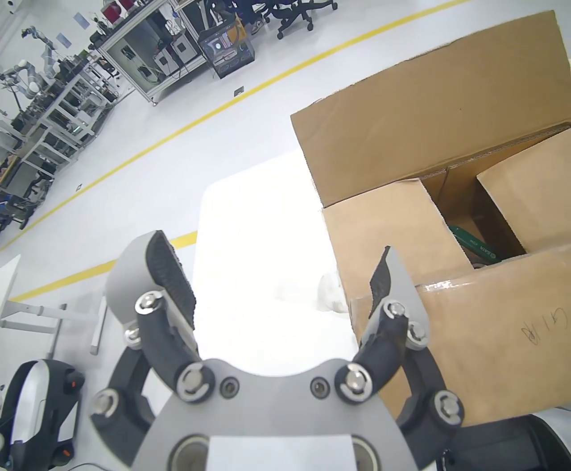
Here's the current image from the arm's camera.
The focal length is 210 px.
[request] Point (x=50, y=357) is how far from the camera (feet)?
[reply] The depth of point (x=50, y=357) is 5.1 feet.
[request] From where this photo was taken, how far away is point (x=248, y=53) (feet)?
[reply] From the lens, point (x=248, y=53) is about 7.2 feet away.
[request] Is point (x=72, y=41) nearer to the camera than point (x=423, y=61), or the other way round?
[reply] Of point (x=423, y=61) and point (x=72, y=41), the lower depth value goes to point (x=423, y=61).
[request] Which one's further back, point (x=153, y=68) or point (x=445, y=85)?
[reply] For point (x=153, y=68) versus point (x=445, y=85), the deeper object is point (x=153, y=68).
[request] Checking: how far is point (x=193, y=90) from my camera right now (feet)?
[reply] Measured from the camera, point (x=193, y=90) is 8.3 feet away.
[request] Measure the straight-line distance from point (x=423, y=61) to point (x=193, y=90). (in feet)
[reply] Measured point to point, point (x=423, y=61) and point (x=193, y=90) are 10.1 feet apart.
